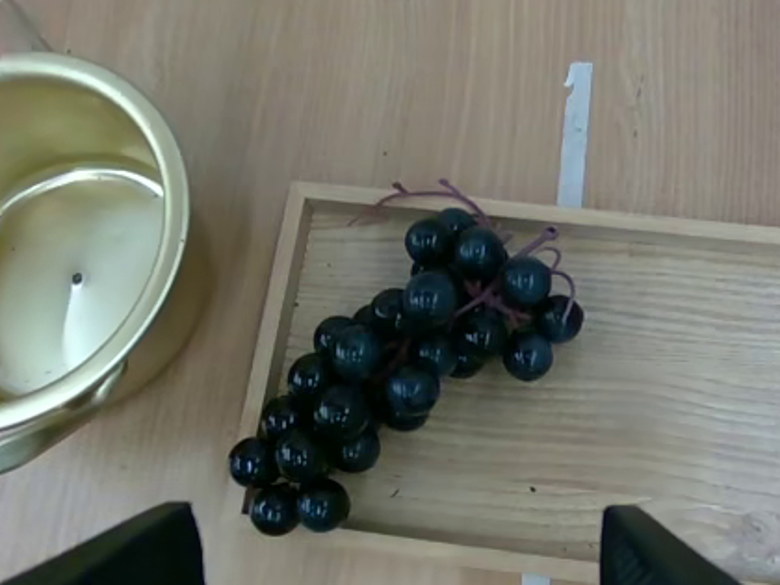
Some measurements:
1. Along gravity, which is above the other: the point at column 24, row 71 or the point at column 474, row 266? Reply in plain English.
It's the point at column 24, row 71.
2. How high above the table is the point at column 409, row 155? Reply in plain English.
Its height is 0 inches.
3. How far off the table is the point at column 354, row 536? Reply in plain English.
Its height is 1 inch.
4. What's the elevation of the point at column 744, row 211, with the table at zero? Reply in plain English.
Its height is 0 inches.
